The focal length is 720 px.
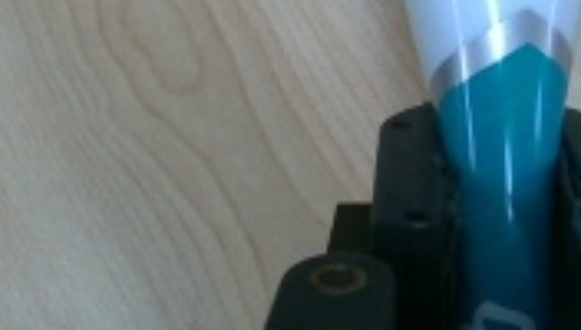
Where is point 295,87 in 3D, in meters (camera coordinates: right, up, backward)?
(0.002, 0.016, -0.150)

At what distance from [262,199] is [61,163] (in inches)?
1.68

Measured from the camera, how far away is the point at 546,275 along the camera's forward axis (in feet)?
0.28

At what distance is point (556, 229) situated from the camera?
8.6cm

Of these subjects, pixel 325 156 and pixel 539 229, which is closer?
pixel 539 229

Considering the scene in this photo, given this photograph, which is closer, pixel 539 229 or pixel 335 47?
pixel 539 229

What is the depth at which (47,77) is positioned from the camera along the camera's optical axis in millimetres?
161

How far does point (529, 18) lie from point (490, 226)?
2.6 centimetres

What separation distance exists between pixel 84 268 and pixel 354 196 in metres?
0.06

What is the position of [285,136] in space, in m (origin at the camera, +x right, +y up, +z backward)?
(0.000, 0.006, -0.150)

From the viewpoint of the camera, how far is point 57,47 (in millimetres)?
160

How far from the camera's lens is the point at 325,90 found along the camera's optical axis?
149mm

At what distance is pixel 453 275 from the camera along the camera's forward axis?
0.275 feet

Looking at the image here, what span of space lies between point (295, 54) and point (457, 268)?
0.250ft

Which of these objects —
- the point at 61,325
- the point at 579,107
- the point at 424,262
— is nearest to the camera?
the point at 424,262

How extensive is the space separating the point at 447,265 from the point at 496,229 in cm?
1.2

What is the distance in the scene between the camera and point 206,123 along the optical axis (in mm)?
154

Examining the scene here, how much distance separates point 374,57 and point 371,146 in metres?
0.02

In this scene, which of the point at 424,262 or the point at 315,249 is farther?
the point at 315,249

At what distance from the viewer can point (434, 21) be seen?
8.7 centimetres

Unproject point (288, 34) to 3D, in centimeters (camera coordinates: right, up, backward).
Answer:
(0.0, 2.7, -15.1)

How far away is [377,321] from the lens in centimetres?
6.5

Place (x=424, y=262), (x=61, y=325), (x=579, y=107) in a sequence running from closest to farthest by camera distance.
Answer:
(x=424, y=262) < (x=579, y=107) < (x=61, y=325)
